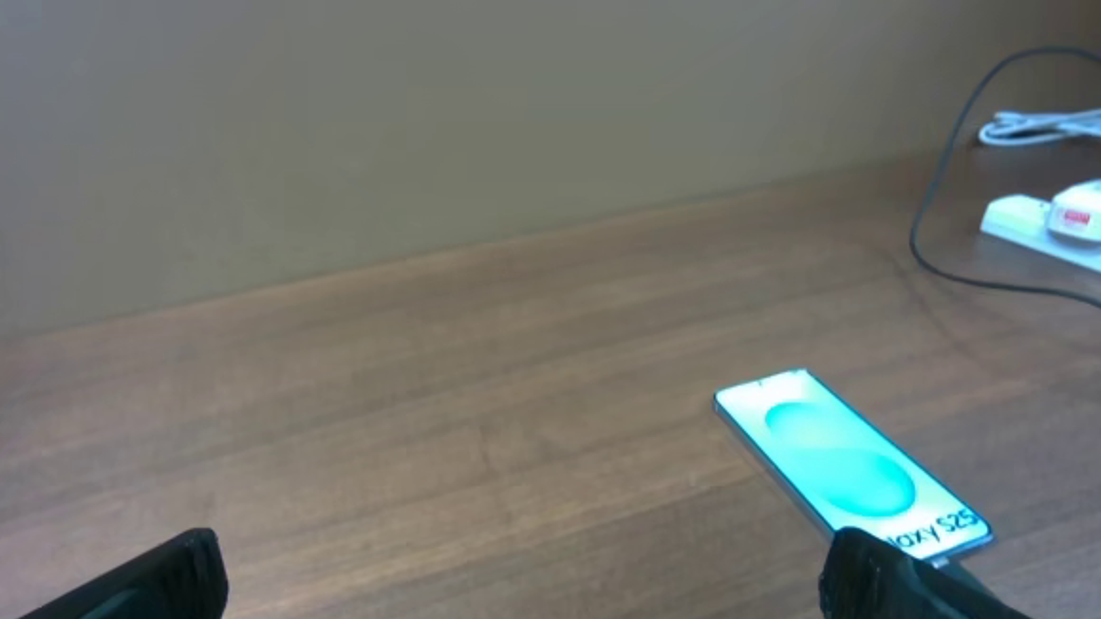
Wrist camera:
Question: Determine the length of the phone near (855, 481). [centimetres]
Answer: Approx. 14.2 centimeters

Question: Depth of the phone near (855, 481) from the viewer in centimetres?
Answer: Approx. 32.0 centimeters

